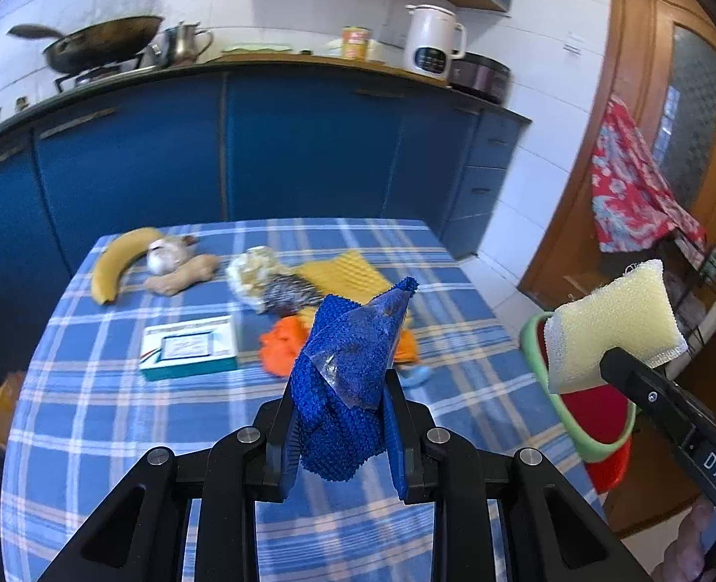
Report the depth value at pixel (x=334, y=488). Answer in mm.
184 millimeters or so.

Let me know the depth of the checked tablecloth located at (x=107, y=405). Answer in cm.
Maybe 18.4 centimeters.

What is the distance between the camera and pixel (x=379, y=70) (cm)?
Maybe 57.9 centimeters.

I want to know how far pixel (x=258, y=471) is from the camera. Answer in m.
0.067 meters from the camera.

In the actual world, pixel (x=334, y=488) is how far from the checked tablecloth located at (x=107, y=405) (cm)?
Around 20.5 centimeters, point to point.

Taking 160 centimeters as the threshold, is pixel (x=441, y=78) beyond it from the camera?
No

